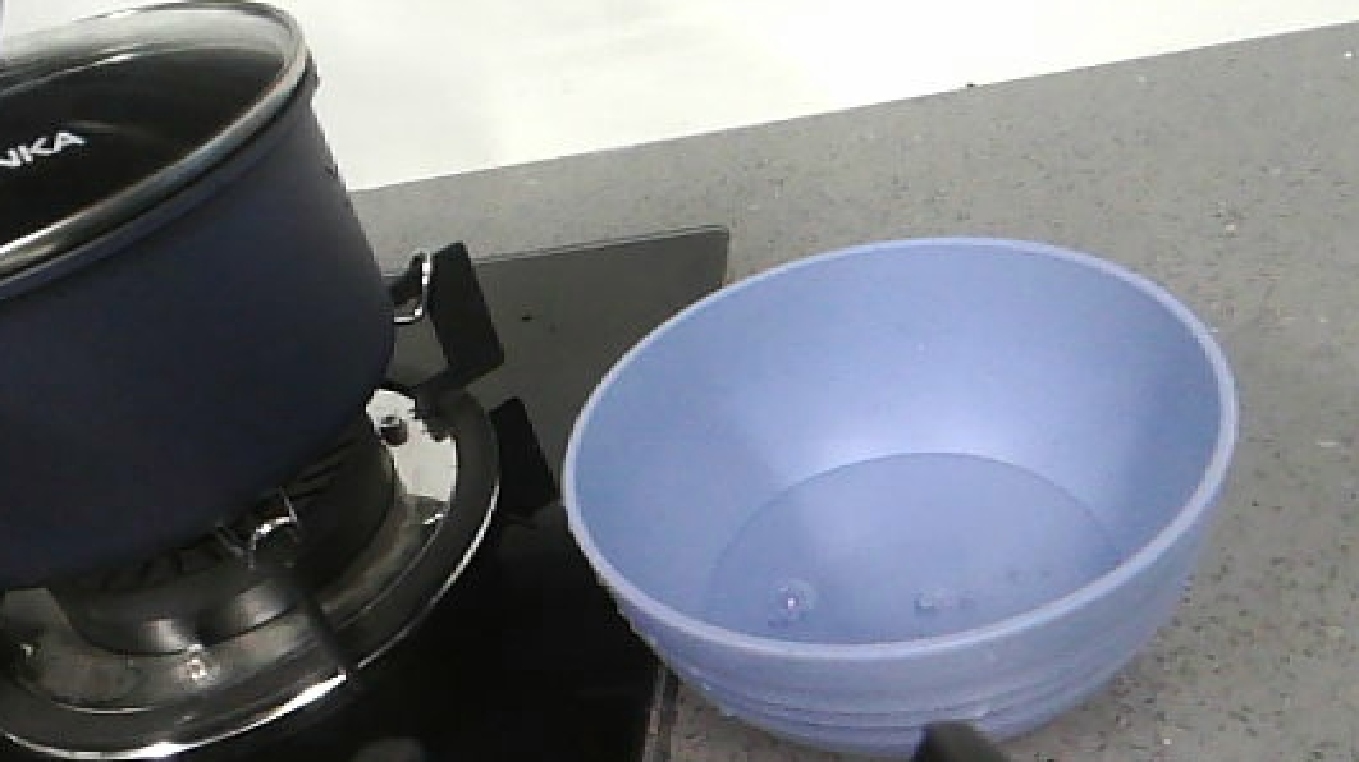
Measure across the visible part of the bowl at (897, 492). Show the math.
True size ≈ 13.6 cm
Edge pixels: (583, 554), (1235, 436)
Apparent size = √((1235 − 583)² + (554 − 436)²) = 663 px
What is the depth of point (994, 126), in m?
0.53
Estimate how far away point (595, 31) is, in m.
0.57
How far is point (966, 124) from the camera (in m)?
0.54
